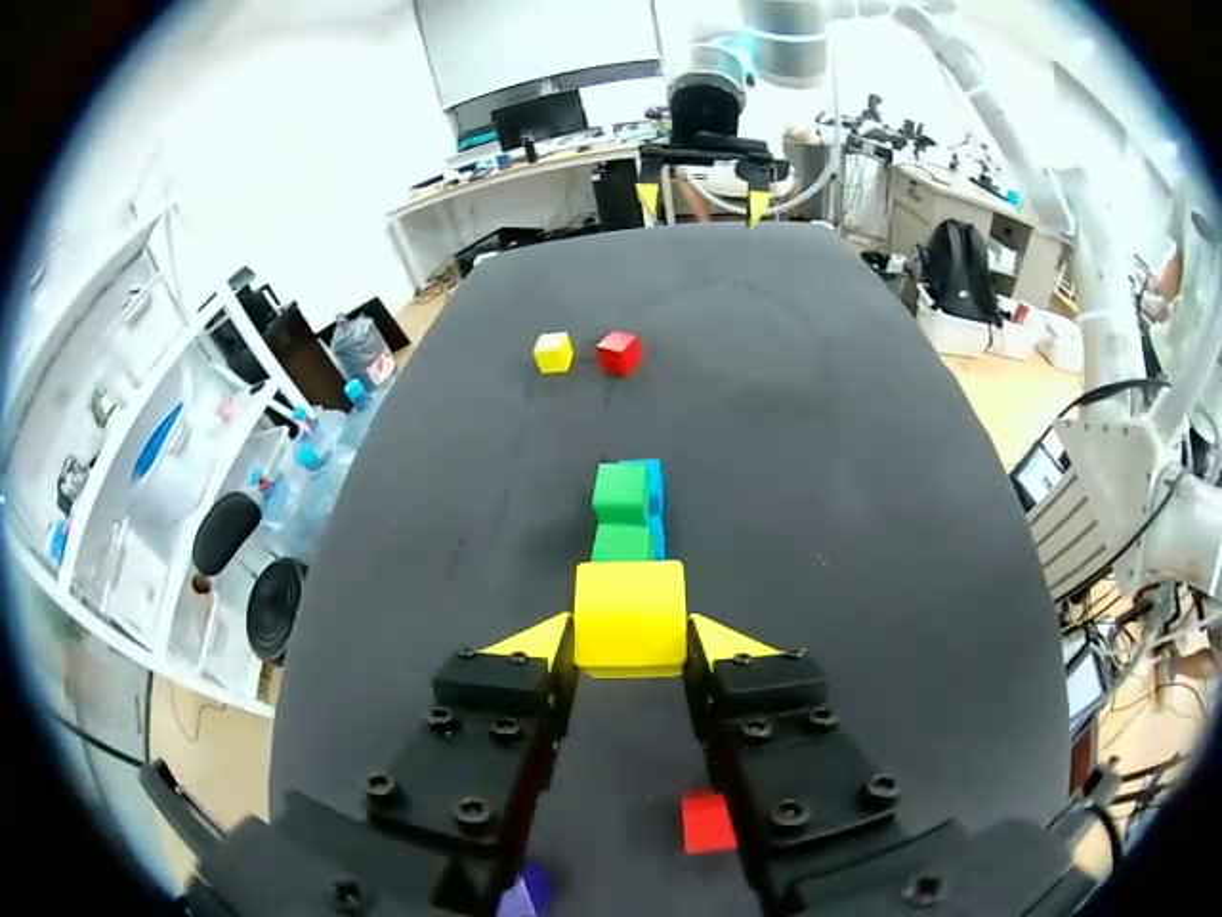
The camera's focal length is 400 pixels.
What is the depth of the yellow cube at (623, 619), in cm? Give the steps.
Physical size ≈ 3.1 cm
Endpoints: (573, 621), (686, 618)
Size in pixels = √((686 − 573)² + (621 − 618)²) = 113 px
Distance = focal length × physical size ÷ size in pixels = 400 × 3.1 ÷ 113 = 11.0 cm
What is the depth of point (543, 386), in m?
0.404
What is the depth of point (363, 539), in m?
0.317
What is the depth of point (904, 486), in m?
0.271
